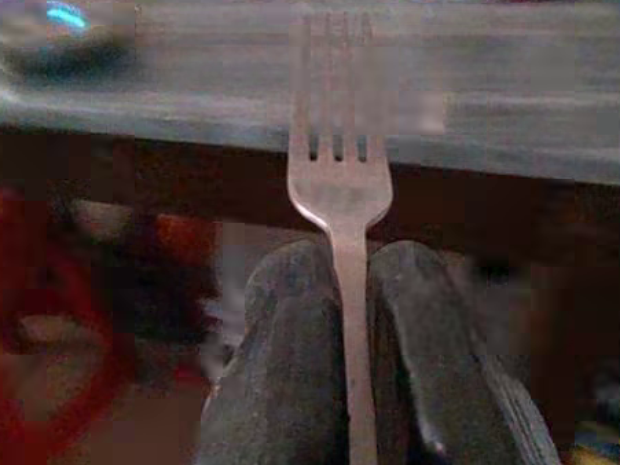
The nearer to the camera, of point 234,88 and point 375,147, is point 375,147.
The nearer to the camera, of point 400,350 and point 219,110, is point 400,350.
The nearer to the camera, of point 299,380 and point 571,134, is point 299,380.
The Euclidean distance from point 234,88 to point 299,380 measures 32.3 centimetres.
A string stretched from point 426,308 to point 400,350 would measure 0.7 centimetres.
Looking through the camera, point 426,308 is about 7.2 centimetres away.
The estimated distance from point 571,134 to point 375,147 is 20.8 centimetres.
